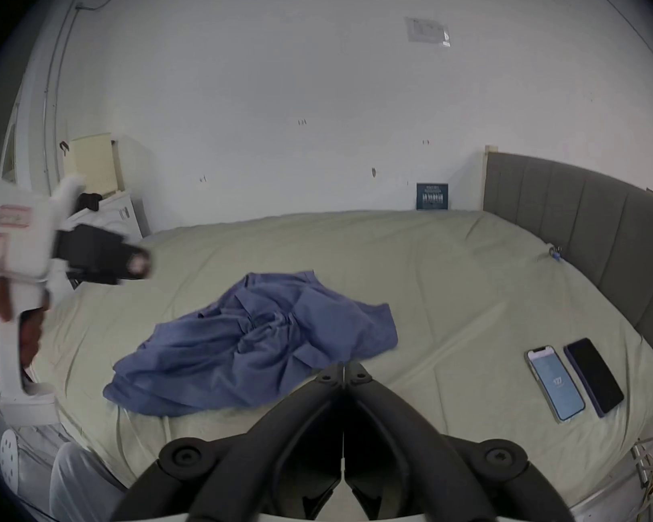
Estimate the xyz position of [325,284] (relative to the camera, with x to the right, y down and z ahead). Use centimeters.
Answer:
(-0.2, 5.4, 52.8)

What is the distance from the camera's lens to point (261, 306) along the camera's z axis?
412mm

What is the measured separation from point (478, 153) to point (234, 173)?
134.4 centimetres

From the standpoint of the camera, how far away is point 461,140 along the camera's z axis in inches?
36.91

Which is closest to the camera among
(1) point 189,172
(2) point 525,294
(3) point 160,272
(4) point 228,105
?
(2) point 525,294

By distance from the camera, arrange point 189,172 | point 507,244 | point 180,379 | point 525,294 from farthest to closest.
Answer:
point 189,172, point 507,244, point 525,294, point 180,379

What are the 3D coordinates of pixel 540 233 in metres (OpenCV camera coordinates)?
(0.724, -0.102, 0.543)

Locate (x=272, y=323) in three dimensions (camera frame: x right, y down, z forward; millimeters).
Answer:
(-89, 101, 359)

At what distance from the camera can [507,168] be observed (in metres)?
0.709

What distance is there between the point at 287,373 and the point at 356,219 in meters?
0.751

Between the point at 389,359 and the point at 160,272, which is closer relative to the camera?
the point at 389,359

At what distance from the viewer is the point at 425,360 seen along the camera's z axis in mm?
310

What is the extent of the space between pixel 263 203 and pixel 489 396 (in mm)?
1270

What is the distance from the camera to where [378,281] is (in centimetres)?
51.4

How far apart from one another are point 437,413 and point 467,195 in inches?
46.65

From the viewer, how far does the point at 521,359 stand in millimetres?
260

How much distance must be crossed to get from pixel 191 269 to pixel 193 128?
950 millimetres

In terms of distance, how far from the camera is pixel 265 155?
1.111 meters

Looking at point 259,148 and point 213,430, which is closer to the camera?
point 213,430

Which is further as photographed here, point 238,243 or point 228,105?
point 228,105

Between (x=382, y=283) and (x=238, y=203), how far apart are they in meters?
1.053

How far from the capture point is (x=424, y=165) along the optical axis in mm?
1035

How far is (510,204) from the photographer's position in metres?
0.717
